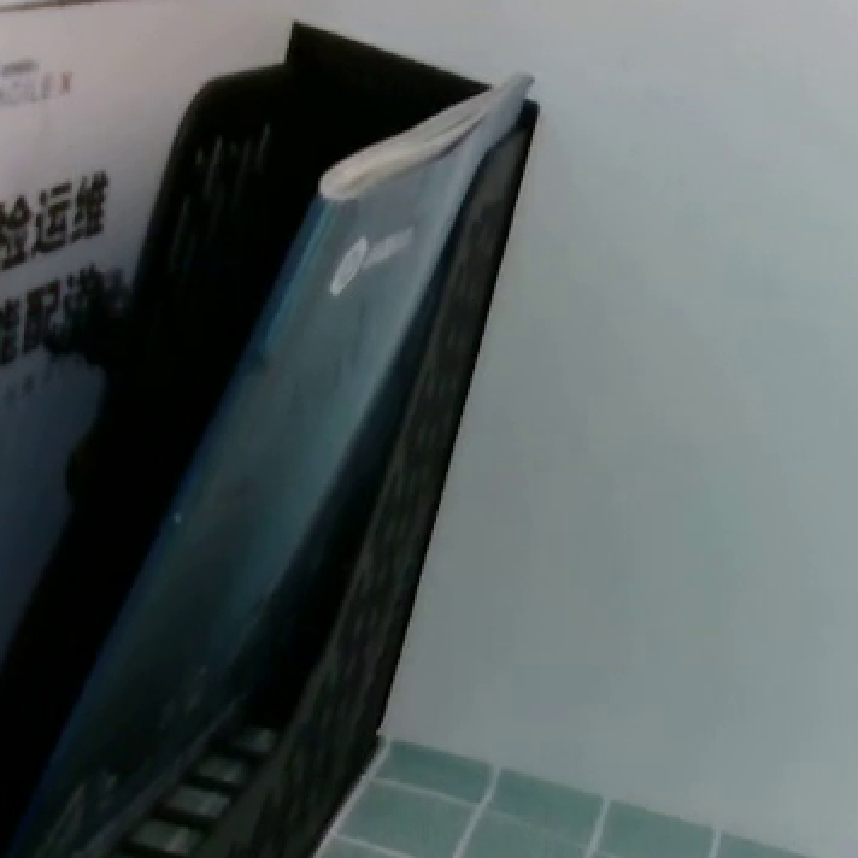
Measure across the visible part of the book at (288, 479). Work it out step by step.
Real size: about 25.6 cm
Edge pixels: (121, 835), (467, 100)
Size in pixels = sqrt((467 - 121)^2 + (835 - 100)^2) = 812 px
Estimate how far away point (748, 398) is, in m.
0.527
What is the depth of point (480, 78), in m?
0.497
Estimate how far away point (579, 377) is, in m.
0.533
